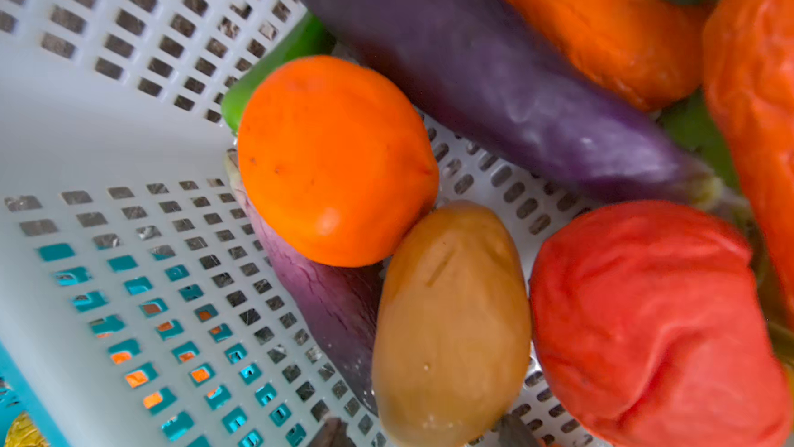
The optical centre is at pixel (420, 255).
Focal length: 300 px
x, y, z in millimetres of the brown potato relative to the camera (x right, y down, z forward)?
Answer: (8, 18, 84)
